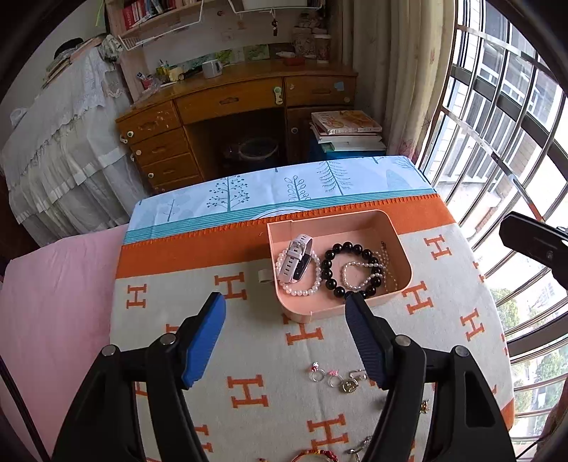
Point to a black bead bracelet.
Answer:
(349, 267)

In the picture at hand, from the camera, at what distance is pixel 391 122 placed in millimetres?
633

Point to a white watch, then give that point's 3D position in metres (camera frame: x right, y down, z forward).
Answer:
(296,261), at (0.016, 0.024, 0.260)

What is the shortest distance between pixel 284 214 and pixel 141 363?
322 mm

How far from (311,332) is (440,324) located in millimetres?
194

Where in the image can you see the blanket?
(177, 320)

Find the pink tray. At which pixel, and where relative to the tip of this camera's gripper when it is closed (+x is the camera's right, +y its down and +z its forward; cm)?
[397, 247], offset (16.0, -2.6, 14.4)

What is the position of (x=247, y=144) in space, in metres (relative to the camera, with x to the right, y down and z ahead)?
(-0.220, -0.602, 1.250)

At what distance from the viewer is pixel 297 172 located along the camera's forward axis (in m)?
0.429

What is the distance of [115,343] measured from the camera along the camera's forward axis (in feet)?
0.830

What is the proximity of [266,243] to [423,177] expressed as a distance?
381 mm

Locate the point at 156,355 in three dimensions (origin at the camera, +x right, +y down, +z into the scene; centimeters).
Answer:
(-4.7, 4.2, 6.3)

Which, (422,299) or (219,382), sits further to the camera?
(422,299)

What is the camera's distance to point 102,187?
0.903 meters

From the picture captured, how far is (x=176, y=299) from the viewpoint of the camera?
0.296 m

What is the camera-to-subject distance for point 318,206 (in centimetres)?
37.3

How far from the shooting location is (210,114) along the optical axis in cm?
84.8

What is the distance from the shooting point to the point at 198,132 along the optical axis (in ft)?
3.332

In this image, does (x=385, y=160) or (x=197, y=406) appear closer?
(x=197, y=406)

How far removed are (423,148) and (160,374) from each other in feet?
2.721

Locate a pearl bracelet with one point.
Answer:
(299,284)
